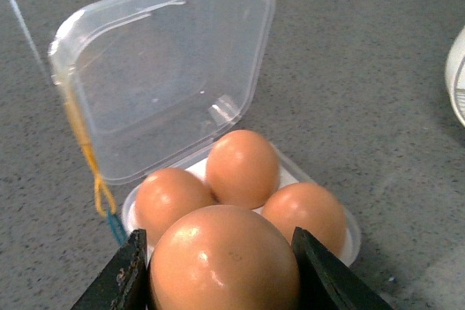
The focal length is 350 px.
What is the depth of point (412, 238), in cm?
20.7
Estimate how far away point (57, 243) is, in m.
0.224
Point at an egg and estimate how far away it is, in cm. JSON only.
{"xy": [224, 282], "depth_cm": 7.9}
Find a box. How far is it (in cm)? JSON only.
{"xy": [134, 62], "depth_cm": 17.4}
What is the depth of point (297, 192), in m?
0.167
